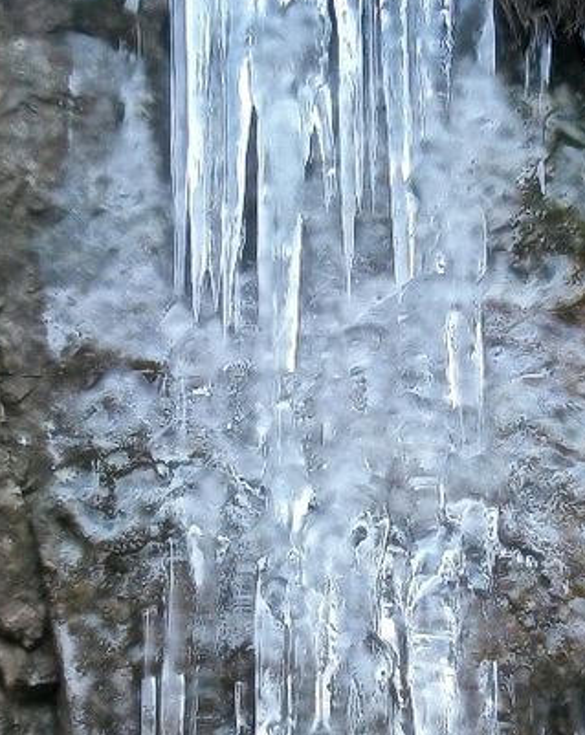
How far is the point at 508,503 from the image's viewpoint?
11.6 feet

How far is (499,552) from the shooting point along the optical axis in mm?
3490

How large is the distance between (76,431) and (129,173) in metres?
0.71

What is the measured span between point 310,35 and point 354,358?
0.84m

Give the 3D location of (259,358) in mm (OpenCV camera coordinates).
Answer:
(-82, -19, 3730)

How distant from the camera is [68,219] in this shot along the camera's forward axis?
154 inches

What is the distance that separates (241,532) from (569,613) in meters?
0.84

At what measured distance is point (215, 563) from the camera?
3555mm

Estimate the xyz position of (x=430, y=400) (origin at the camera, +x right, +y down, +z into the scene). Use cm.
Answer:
(35, 8, 367)

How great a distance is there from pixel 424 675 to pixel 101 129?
1.68 metres

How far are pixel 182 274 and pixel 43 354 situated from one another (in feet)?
1.34

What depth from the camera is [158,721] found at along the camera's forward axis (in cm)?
344

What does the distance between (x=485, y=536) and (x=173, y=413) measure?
0.85 metres

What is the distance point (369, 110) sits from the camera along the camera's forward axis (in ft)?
12.6

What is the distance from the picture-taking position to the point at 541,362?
3666 millimetres

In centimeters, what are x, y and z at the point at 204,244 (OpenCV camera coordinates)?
(-22, -30, 378)

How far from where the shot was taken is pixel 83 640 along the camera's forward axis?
3540mm

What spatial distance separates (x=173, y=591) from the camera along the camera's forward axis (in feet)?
11.6
